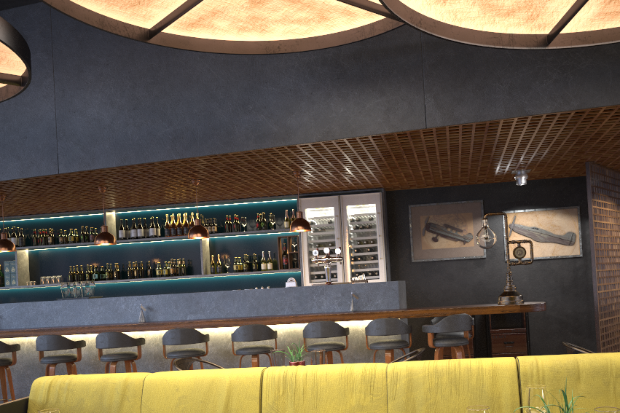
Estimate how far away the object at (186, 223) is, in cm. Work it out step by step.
Endpoints: (187, 212), (187, 237)
Physical size ≈ 36.5 cm
Apparent size = 237 − 212 = 25 px
Focal length ≈ 650 px
Depth = focal length × physical size ÷ apparent size = 650 × 36.5 ÷ 25 = 949.0 cm
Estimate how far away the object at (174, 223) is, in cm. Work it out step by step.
Endpoints: (173, 213), (174, 236)
Physical size ≈ 34.0 cm
Apparent size = √((174 − 173)² + (236 − 213)²) = 23 px
Depth = focal length × physical size ÷ apparent size = 650 × 34.0 ÷ 23 = 960.9 cm
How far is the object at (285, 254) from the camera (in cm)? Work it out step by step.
Endpoints: (284, 243), (286, 269)
Physical size ≈ 36.9 cm
Apparent size = √((286 − 284)² + (269 − 243)²) = 26 px
Depth = focal length × physical size ÷ apparent size = 650 × 36.9 ÷ 26 = 922.5 cm
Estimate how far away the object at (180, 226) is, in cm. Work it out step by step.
Endpoints: (179, 213), (180, 236)
Physical size ≈ 33.5 cm
Apparent size = √((180 − 179)² + (236 − 213)²) = 23 px
Depth = focal length × physical size ÷ apparent size = 650 × 33.5 ÷ 23 = 946.7 cm
